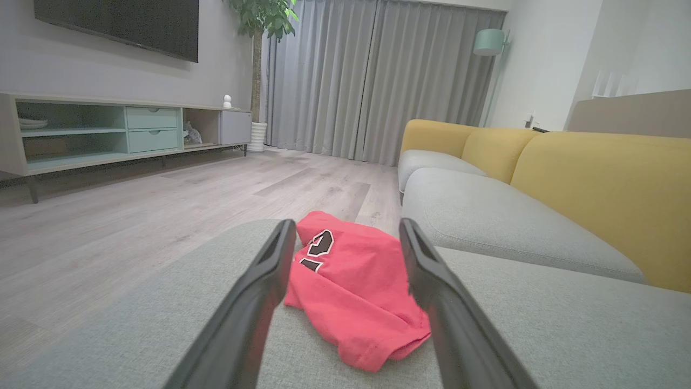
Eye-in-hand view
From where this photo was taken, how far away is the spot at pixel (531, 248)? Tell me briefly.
About 0.63 metres from the camera.

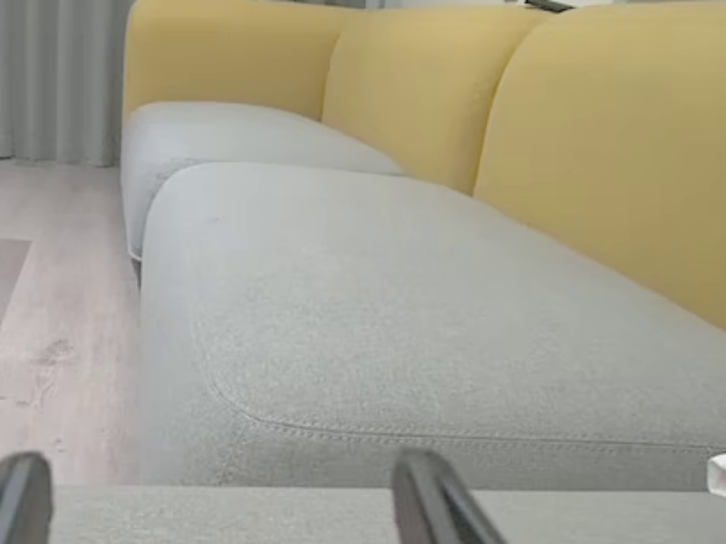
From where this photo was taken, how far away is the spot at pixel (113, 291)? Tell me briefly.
About 1.89 metres from the camera.

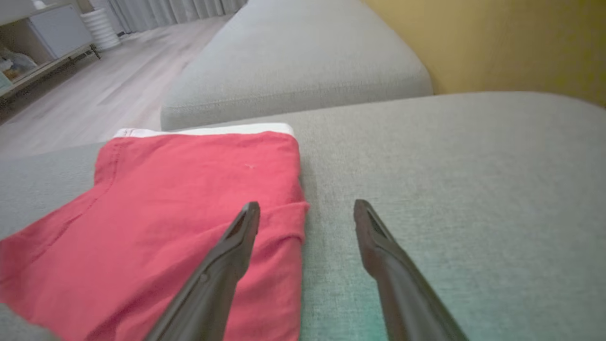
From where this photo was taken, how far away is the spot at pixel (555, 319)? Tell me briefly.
About 0.11 metres from the camera.

